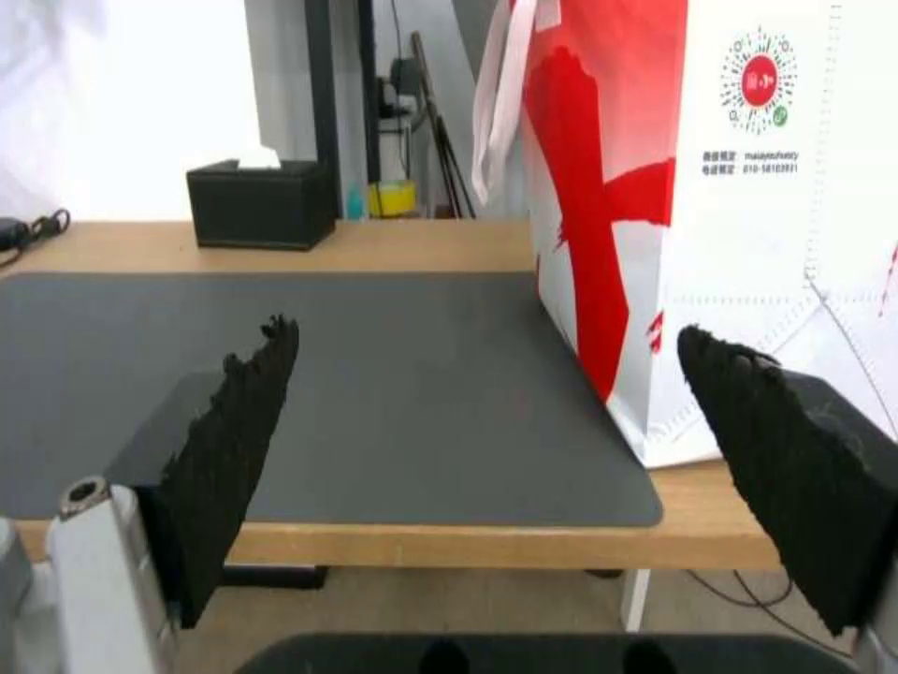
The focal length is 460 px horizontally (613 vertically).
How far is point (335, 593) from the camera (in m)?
1.274
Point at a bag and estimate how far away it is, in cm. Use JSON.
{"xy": [712, 139], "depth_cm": 27.1}
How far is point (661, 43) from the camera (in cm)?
26.7
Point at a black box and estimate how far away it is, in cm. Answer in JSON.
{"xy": [244, 207], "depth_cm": 72.8}
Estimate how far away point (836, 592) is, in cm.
8.1
